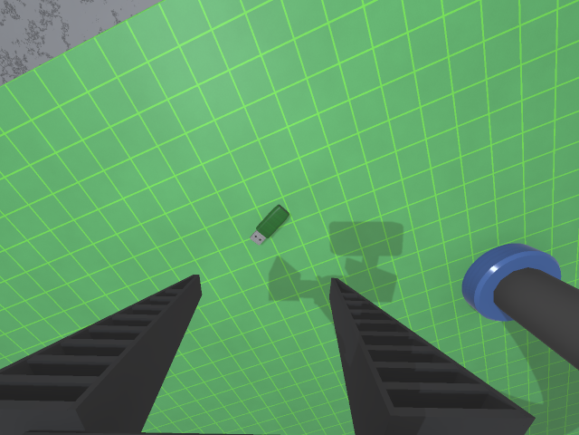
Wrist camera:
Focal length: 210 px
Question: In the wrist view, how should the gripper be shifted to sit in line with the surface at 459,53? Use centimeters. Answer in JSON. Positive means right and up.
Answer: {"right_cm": 14.7, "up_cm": 13.4}

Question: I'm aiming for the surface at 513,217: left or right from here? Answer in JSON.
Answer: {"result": "right"}

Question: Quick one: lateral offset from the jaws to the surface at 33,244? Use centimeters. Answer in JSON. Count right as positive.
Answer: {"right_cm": -24.2}

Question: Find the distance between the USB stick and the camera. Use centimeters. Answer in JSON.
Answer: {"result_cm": 20.4}

